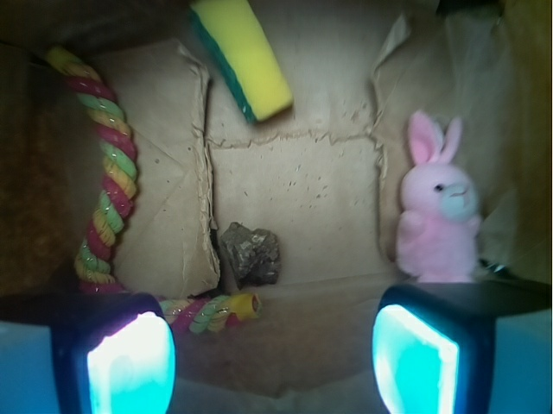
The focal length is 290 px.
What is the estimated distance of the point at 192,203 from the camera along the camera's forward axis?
0.590 ft

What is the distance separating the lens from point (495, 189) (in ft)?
0.523

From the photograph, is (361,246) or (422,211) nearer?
(422,211)

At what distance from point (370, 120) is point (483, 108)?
6.6 centimetres

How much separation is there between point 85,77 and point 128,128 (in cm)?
3.6

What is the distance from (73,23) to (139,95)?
5.1 cm

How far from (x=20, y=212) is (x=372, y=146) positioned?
0.695 feet

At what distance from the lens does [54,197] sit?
172mm

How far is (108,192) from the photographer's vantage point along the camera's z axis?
0.163 metres

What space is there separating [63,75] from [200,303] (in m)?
0.150

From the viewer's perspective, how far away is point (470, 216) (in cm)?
14.3

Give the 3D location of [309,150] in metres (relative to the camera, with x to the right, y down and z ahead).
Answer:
(0.030, -0.037, 0.179)

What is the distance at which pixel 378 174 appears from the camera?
0.579ft

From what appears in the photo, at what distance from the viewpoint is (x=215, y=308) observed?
147 millimetres

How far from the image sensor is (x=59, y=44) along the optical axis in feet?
0.492

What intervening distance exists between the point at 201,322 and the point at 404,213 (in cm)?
12.3

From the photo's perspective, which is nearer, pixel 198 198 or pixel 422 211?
pixel 422 211

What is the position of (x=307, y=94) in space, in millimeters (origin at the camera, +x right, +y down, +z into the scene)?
(28, -72, 176)

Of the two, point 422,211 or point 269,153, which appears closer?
point 422,211

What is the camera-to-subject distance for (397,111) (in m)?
0.168

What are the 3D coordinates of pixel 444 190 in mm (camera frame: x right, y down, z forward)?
(93, -10, 141)
